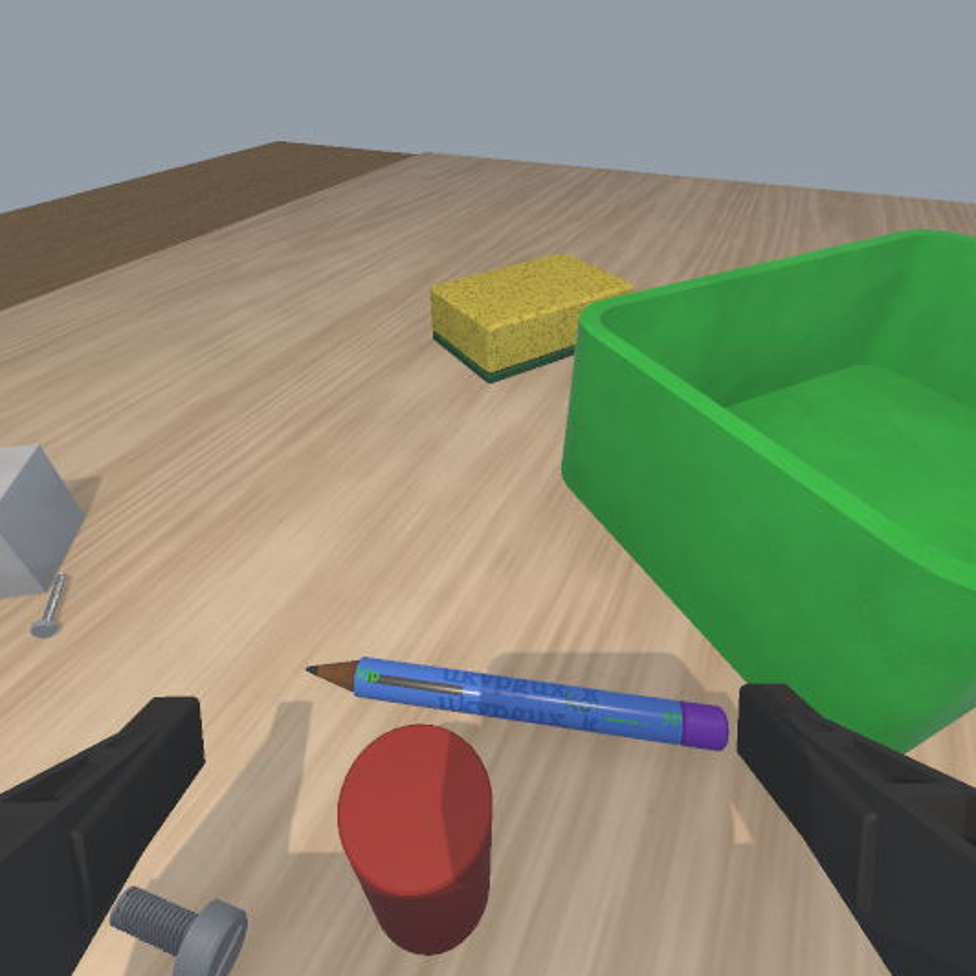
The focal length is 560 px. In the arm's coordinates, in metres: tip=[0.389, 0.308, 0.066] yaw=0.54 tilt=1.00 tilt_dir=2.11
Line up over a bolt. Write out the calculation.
Bolt: pixel (184, 932)
Spot straight below the gripper: (472, 828)
Gap right in the picture: about -0.064 m
Gap up in the picture: about -0.022 m
Picture right, in the arm's axes = (cos(yaw), sin(yaw)) = (cos(0.54), sin(0.54)) = (0.858, 0.514)
Picture up, in the arm's axes = (-sin(yaw), cos(yaw)) = (-0.514, 0.858)
Move = gap right * picture right + gap up * picture up = -0.064 * (0.858, 0.514) + (-0.022) * (-0.514, 0.858) = (-0.044, -0.052) m
Goal = tip + move = (0.389, 0.308) + (-0.044, -0.052) = (0.345, 0.256) m
Distance to move = sqrt((-0.044)^2 + (-0.052)^2) = 0.068 m
Lined up already (within 0.02 m)? 0.068 >= 0.02, so no
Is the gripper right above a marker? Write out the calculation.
Marker: pixel (532, 701)
Spot straight below the gripper: (472, 828)
Gap right in the picture: about 0.018 m
Gap up in the picture: about 0.028 m
Picture right, in the arm's axes = (cos(yaw), sin(yaw)) = (cos(0.54), sin(0.54)) = (0.858, 0.514)
Picture up, in the arm's axes = (-sin(yaw), cos(yaw)) = (-0.514, 0.858)
Move = gap right * picture right + gap up * picture up = 0.018 * (0.858, 0.514) + 0.028 * (-0.514, 0.858) = (0.001, 0.033) m
Goal = tip + move = (0.389, 0.308) + (0.001, 0.033) = (0.390, 0.341) m
Distance to move = sqrt(0.001^2 + 0.033^2) = 0.033 m
Lined up (within 0.02 m)? 0.033 >= 0.02, so no
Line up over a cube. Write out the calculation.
Cube: pixel (6, 523)
Spot straight below the gripper: (472, 828)
Gap right in the picture: about -0.157 m
Gap up in the picture: about 0.084 m
Picture right, in the arm's axes = (cos(yaw), sin(yaw)) = (cos(0.54), sin(0.54)) = (0.858, 0.514)
Picture up, in the arm's axes = (-sin(yaw), cos(yaw)) = (-0.514, 0.858)
Move = gap right * picture right + gap up * picture up = -0.157 * (0.858, 0.514) + 0.084 * (-0.514, 0.858) = (-0.178, -0.009) m
Goal = tip + move = (0.389, 0.308) + (-0.178, -0.009) = (0.211, 0.299) m
Distance to move = sqrt((-0.178)^2 + (-0.009)^2) = 0.178 m
Lined up already (within 0.02 m)? 0.178 >= 0.02, so no
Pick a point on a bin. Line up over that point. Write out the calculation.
Bin: pixel (765, 520)
Spot straight below the gripper: (472, 828)
Gap right in the picture: about 0.080 m
Gap up in the picture: about 0.054 m
Picture right, in the arm's axes = (cos(yaw), sin(yaw)) = (cos(0.54), sin(0.54)) = (0.858, 0.514)
Picture up, in the arm's axes = (-sin(yaw), cos(yaw)) = (-0.514, 0.858)
Move = gap right * picture right + gap up * picture up = 0.080 * (0.858, 0.514) + 0.054 * (-0.514, 0.858) = (0.041, 0.087) m
Goal = tip + move = (0.389, 0.308) + (0.041, 0.087) = (0.430, 0.395) m
Distance to move = sqrt(0.041^2 + 0.087^2) = 0.096 m
Lined up already (within 0.02 m)? 0.096 >= 0.02, so no
